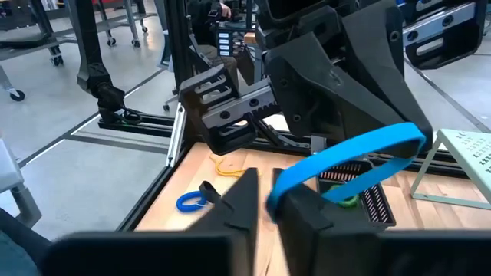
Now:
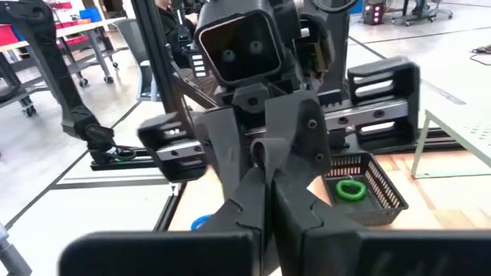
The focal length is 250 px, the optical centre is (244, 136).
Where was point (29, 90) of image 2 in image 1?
[59, 40]
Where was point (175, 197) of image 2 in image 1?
[170, 168]
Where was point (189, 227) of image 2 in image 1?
[176, 199]
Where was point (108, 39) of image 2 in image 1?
[142, 2]
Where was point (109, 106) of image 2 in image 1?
[132, 70]
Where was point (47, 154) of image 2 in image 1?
[66, 105]
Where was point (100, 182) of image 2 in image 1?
[108, 140]
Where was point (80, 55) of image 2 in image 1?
[113, 14]
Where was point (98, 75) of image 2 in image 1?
[127, 37]
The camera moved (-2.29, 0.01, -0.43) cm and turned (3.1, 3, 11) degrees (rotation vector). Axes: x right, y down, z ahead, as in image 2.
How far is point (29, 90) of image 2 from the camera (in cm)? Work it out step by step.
Same point in image 1: (59, 40)
Lens distortion: small
Corrected for the turn = (59, 40) rotated by (-3.1, -3, -11) degrees = (27, 90)
Shift in x = 27 - 29 = -2 px, too small to triangulate
Depth ≈ 326.4 cm
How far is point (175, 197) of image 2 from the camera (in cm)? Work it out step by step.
Same point in image 1: (170, 168)
Lens distortion: small
Corrected for the turn = (170, 168) rotated by (-3.1, -3, -11) degrees = (164, 198)
Shift in x = 164 - 175 = -11 px
Pixels from centre = 164 - 244 = -80 px
Depth = (focal length * move right - pixels from centre * move ahead) / shift = (250 * (-2.29) - (-80) * (-0.43)) / (-11) = (-572.5 - 34.4) / (-11) = -606.9 / (-11) = 55.2 cm
